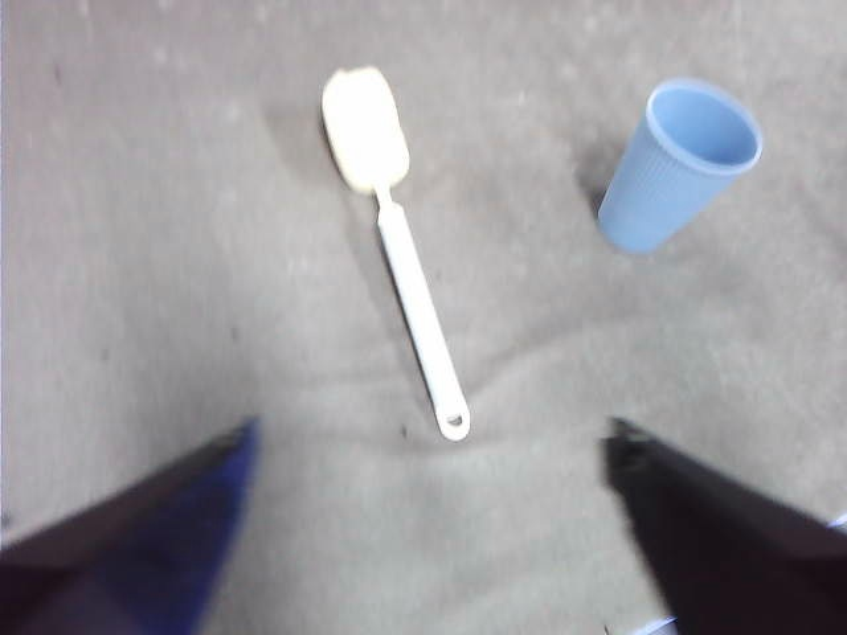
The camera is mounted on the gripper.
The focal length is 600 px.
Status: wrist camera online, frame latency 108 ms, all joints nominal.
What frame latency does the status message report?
108 ms
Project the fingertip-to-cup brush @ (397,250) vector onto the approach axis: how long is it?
0.289 m.
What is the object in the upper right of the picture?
It is a light blue cup with a ribbed outside.
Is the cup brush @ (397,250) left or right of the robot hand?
Left.
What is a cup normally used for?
A cup is normally used for holding drinks.
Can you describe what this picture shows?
A blue cup and a white-handled cleaning brush with a cream-coloured head lie on a grey surface, with two dark, blurry gripper fingers at the bottom corners.
